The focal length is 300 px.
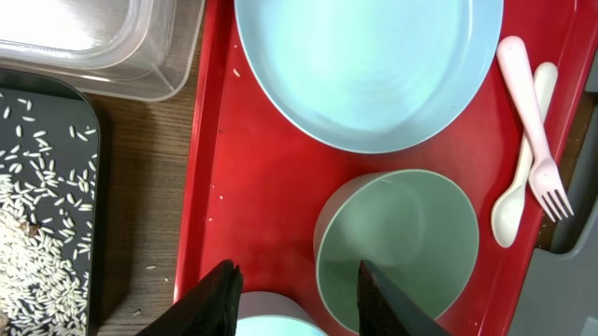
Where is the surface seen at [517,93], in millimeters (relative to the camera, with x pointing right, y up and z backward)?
(173, 60, -240)

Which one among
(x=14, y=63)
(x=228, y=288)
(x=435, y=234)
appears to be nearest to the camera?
(x=228, y=288)

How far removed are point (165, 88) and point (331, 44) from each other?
4.38 inches

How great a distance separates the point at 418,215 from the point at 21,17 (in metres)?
0.283

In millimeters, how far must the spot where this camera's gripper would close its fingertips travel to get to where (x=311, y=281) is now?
154

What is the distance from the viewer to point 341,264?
9.01 inches

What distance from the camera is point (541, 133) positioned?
24.4cm

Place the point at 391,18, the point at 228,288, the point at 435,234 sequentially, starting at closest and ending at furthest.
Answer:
the point at 228,288
the point at 391,18
the point at 435,234

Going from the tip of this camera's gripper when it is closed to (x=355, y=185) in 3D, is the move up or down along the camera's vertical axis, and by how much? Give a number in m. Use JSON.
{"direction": "up", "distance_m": 0.023}

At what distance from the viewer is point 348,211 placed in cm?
22.8

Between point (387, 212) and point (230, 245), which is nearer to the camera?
point (230, 245)

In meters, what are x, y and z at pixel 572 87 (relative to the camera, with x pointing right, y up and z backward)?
(0.229, 0.069, -0.252)

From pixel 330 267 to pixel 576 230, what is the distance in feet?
0.783

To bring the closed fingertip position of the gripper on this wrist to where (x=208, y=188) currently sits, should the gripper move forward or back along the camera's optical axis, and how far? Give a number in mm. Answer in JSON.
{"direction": "forward", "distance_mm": 110}

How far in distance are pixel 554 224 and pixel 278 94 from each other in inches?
11.79

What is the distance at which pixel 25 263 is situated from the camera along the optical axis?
0.610ft

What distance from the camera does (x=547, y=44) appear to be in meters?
0.250

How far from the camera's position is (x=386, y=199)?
234 mm

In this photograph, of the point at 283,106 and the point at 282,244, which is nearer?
the point at 283,106

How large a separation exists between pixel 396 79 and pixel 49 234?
0.253 metres

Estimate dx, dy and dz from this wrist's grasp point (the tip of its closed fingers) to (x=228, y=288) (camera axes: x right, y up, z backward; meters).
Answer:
(-0.019, 0.001, 0.013)

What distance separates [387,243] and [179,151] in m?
0.172

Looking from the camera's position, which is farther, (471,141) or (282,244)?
(471,141)

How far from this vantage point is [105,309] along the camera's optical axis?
8.13 inches

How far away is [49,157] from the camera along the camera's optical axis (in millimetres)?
180

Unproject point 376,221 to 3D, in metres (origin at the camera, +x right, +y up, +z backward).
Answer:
(0.059, -0.041, -0.237)

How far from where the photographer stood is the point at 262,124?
20.7 centimetres
